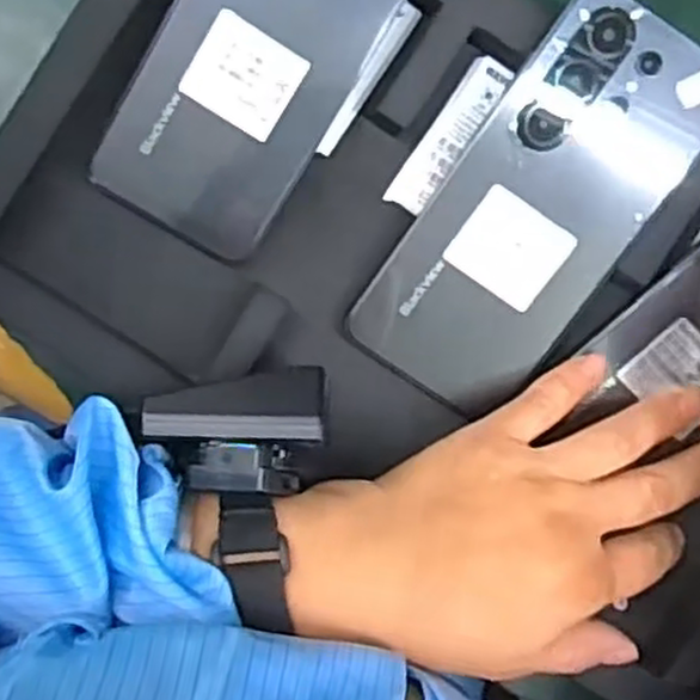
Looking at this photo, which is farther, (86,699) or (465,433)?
(465,433)

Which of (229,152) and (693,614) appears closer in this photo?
(229,152)

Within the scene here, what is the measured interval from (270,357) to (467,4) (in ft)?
0.53

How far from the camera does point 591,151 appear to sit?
0.36 meters

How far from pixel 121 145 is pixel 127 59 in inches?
1.32

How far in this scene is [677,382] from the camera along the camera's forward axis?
0.38 m

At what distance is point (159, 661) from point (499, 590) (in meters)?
0.13

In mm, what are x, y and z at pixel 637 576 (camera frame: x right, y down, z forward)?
(108, 86, 362)

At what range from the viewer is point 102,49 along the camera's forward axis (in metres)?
0.34

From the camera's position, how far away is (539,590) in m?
0.33

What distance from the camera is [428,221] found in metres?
0.37

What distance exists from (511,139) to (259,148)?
9.9 cm

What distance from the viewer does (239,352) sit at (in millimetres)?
354

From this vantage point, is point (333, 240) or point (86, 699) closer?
point (86, 699)

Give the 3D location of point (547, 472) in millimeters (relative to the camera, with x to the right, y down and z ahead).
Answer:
(73, 45, 348)

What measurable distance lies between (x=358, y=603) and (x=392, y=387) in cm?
9.7

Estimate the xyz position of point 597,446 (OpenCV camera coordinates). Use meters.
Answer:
(0.094, 0.036, 0.360)

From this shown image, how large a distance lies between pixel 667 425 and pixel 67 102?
0.27m

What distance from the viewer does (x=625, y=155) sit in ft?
1.18

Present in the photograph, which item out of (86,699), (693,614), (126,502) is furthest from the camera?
(693,614)

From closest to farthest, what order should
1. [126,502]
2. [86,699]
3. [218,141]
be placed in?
[86,699] < [126,502] < [218,141]

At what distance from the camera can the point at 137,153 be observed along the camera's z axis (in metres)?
0.35

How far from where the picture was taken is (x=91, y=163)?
0.34 meters
